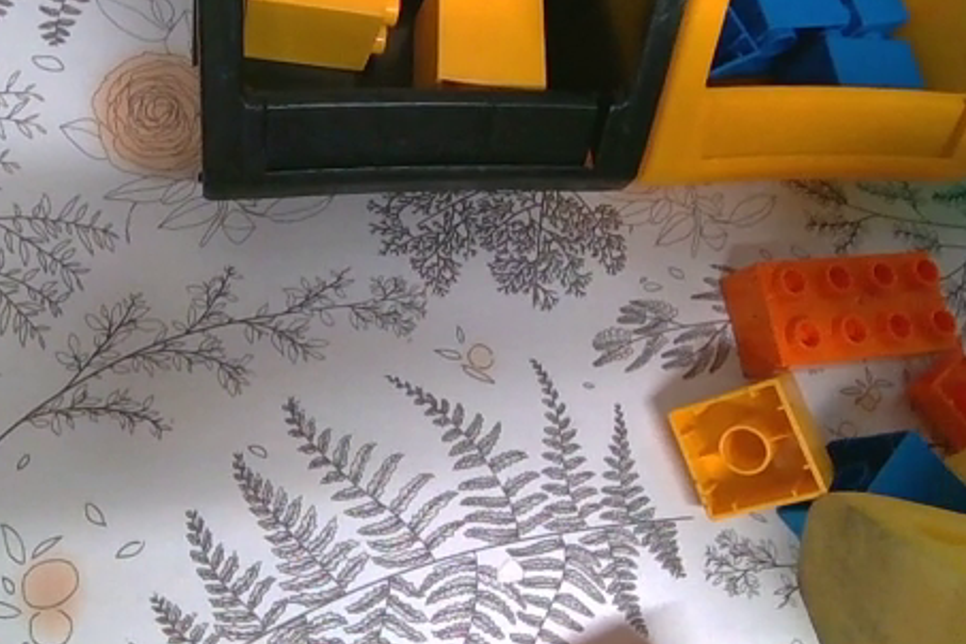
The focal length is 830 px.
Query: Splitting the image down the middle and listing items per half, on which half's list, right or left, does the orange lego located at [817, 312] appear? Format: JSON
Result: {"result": "right"}
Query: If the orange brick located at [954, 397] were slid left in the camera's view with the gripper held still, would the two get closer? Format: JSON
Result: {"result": "yes"}
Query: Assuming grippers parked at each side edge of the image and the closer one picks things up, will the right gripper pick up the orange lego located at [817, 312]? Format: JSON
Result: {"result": "yes"}
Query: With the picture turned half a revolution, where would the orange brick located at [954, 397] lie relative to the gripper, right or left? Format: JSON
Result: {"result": "left"}
